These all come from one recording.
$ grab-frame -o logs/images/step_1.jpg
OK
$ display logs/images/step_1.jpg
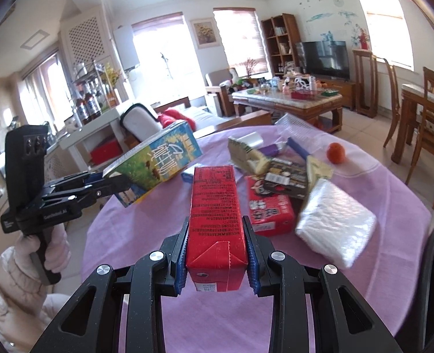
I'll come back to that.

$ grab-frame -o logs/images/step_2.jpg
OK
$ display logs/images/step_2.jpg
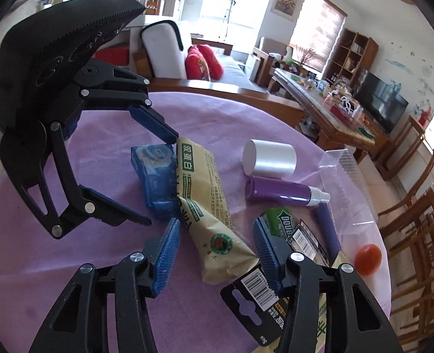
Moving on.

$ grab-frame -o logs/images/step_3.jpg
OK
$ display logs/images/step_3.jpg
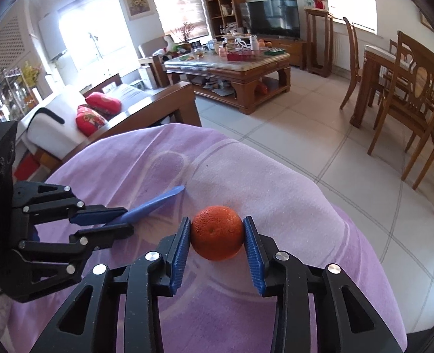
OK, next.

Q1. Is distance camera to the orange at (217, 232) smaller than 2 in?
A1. no

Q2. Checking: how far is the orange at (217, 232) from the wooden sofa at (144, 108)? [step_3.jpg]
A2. That's roughly 31.3 in.

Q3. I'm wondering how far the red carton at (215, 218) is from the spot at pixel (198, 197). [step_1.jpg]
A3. About 0.8 in, straight-line.

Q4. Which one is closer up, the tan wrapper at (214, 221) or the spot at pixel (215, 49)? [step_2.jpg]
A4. The tan wrapper at (214, 221) is closer to the camera.

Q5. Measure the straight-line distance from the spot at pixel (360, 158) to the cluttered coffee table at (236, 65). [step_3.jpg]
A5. About 48.0 in apart.

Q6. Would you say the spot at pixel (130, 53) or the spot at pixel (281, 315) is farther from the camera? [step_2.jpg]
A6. The spot at pixel (130, 53), by depth.

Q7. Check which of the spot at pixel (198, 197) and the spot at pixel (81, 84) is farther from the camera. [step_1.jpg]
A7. The spot at pixel (81, 84), by depth.

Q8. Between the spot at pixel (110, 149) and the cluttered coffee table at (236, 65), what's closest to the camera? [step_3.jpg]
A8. The spot at pixel (110, 149) is closer to the camera.

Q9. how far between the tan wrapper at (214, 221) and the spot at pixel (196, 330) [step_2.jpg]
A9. About 3.4 in, straight-line.

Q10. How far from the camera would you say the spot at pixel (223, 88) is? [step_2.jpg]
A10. 29.6 in.

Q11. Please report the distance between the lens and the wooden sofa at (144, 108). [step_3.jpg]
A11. Around 28.9 in.

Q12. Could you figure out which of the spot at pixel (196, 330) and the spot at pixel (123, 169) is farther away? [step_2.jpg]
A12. The spot at pixel (123, 169) is the more distant one.

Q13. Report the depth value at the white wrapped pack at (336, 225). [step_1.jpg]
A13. It's about 6.0 in away.

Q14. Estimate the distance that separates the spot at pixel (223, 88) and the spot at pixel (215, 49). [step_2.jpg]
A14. Around 81.7 in.

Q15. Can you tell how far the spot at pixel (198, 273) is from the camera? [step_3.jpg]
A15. The spot at pixel (198, 273) sits about 4.5 in away.

